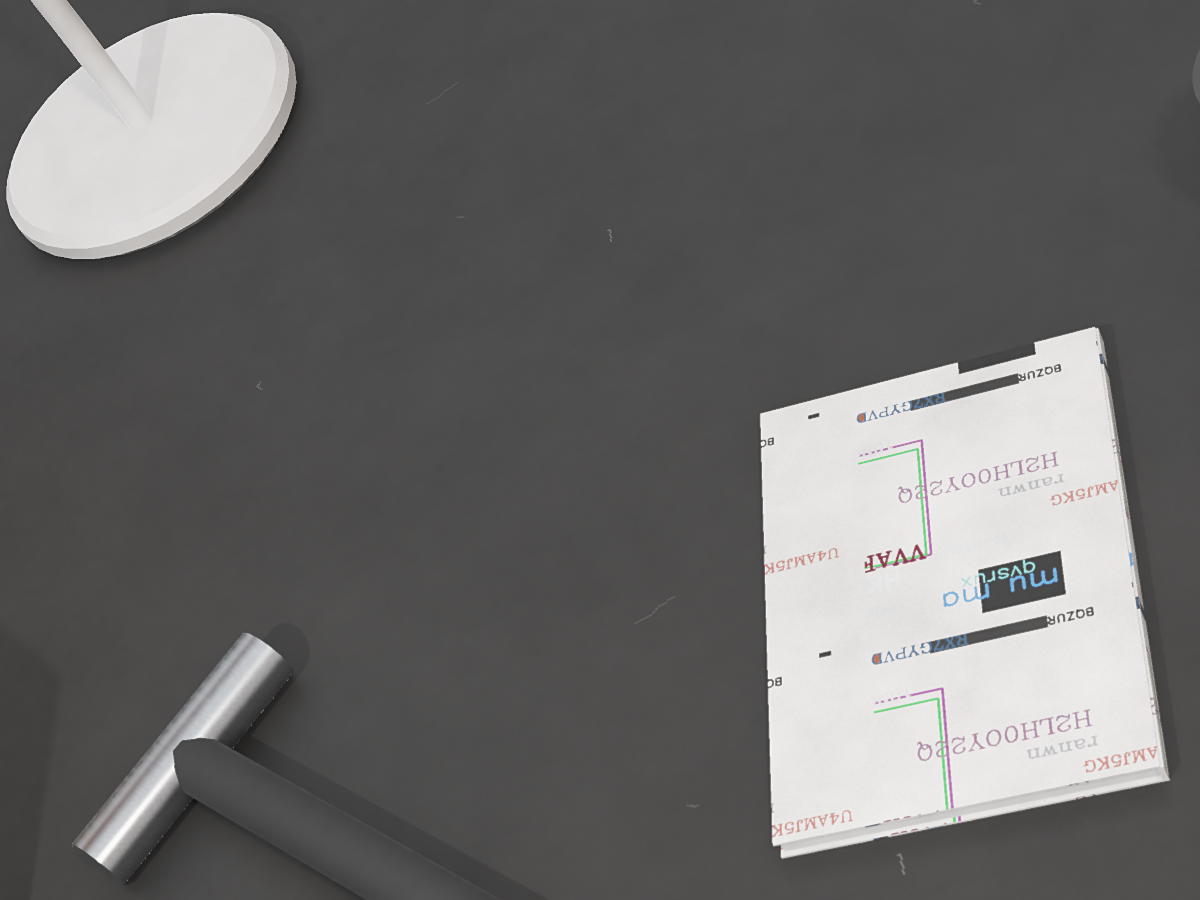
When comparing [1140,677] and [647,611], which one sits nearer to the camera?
[1140,677]

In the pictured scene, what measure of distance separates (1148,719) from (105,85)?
67.8 cm

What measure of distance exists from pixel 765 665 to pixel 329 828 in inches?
6.97

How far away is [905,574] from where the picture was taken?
95.2cm

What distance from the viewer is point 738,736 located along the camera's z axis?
94.9 cm

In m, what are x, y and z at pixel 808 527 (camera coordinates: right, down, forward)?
(0.081, 0.030, 0.986)

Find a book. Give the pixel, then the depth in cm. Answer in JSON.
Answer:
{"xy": [953, 599], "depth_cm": 93.6}

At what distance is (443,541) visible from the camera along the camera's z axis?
1075mm

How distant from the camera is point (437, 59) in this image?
1.29 metres

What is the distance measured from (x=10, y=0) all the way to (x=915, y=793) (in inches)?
33.58

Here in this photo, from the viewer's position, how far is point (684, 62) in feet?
3.97

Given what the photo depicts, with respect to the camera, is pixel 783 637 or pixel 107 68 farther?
pixel 107 68

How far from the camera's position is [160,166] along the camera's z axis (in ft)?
4.26

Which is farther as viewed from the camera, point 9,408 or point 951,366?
point 9,408

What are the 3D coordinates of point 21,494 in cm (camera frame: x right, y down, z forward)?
(-27.5, 2.1, 120.7)

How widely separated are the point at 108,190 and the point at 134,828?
1.348 feet

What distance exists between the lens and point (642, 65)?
4.008 ft

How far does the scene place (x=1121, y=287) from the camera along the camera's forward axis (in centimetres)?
101.2
